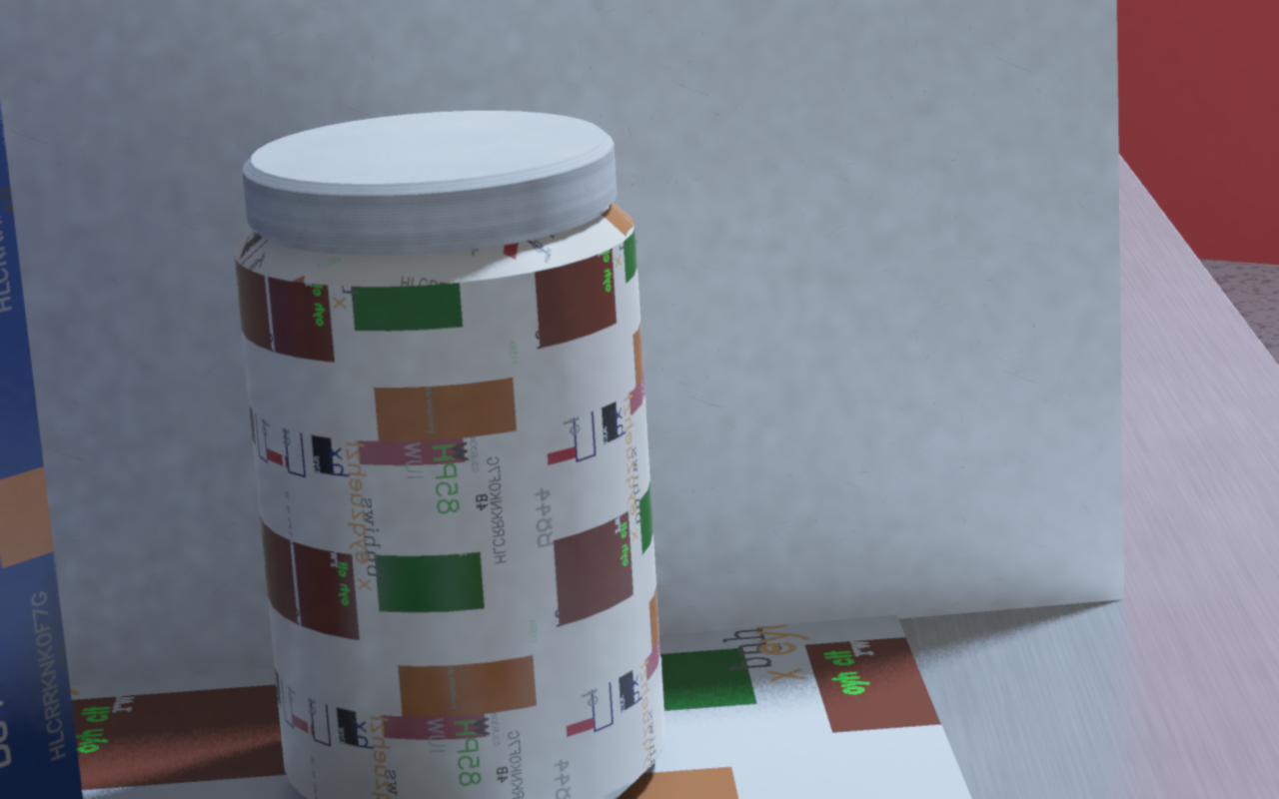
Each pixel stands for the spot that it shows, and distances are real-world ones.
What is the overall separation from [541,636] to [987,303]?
170 mm

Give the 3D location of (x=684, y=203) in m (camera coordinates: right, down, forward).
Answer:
(0.011, -0.047, 0.724)

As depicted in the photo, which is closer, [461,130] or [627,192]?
[461,130]

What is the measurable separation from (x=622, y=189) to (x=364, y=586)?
0.143 meters

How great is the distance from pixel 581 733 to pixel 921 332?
0.156 metres

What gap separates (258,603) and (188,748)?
0.053m

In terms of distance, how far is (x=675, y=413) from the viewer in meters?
0.738

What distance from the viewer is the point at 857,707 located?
70.1cm

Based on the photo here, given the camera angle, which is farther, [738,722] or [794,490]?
[794,490]

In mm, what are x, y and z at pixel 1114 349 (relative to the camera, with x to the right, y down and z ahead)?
(118, -13, 744)

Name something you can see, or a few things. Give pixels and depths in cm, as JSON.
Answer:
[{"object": "jar", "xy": [452, 458], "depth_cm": 61.2}]

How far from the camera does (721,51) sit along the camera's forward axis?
0.715 meters

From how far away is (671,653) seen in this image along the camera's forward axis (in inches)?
29.19

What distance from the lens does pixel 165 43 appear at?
70.2 centimetres

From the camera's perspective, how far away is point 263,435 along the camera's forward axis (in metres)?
0.635

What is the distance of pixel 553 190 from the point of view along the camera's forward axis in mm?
611

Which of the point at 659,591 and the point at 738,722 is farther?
the point at 659,591

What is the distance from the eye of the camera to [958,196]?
0.730 meters
